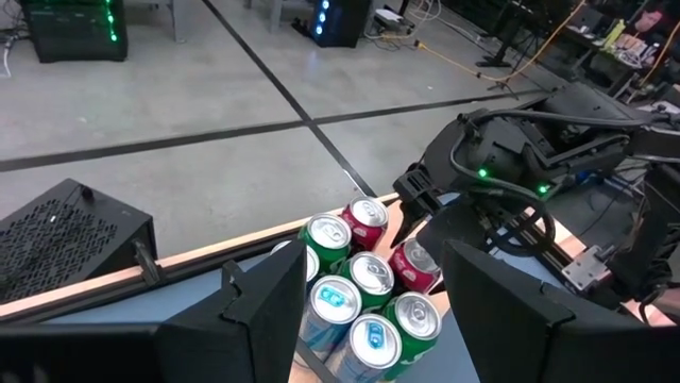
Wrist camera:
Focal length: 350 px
The z-distance from the camera to the surface at (357, 60) is 10.4 feet.
Looking through the camera, the surface at (193, 146) is about 6.1 feet away.
The depth of the surface at (564, 28) is 9.8 feet.
As for the surface at (492, 107) and the surface at (581, 228), the farther away is the surface at (492, 107).
The distance of the surface at (528, 75) from the surface at (139, 187) is about 13.8 feet.
The Euclidean distance from the surface at (193, 146) to the surface at (492, 107) measures 8.8 feet.
Between the surface at (139, 187) and the surface at (528, 75), the more distant from the lens is the surface at (528, 75).
